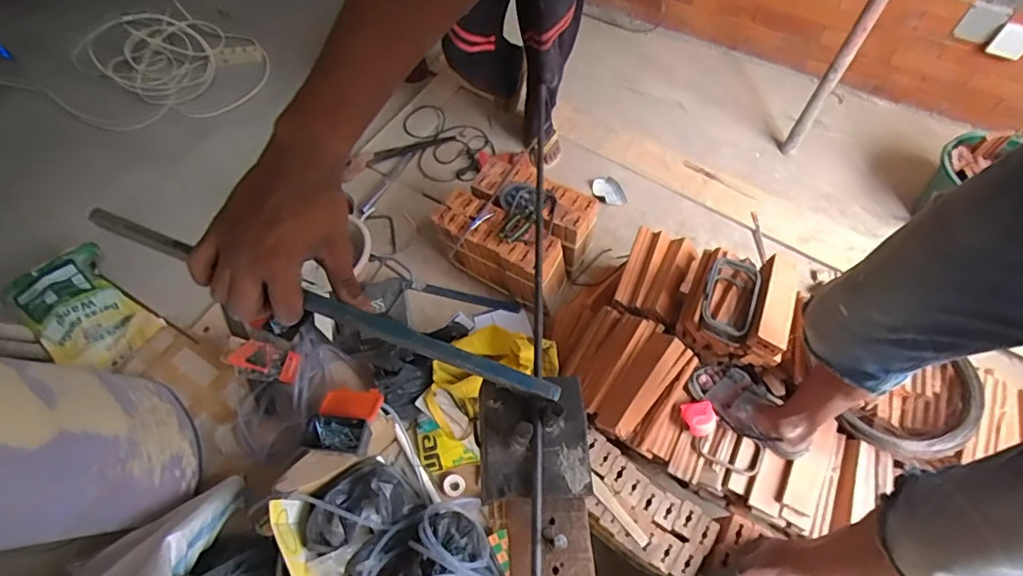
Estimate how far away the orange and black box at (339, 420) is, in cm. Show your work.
Opposite edges: (304, 444), (383, 395)
Actual size ≈ 21.5 cm
Apparent size = √((383 − 304)² + (444 − 395)²) = 93 px
Focal length ≈ 520 px
Distance = focal length × actual size / apparent size = 520 × 21.5 / 93 = 120.2 cm
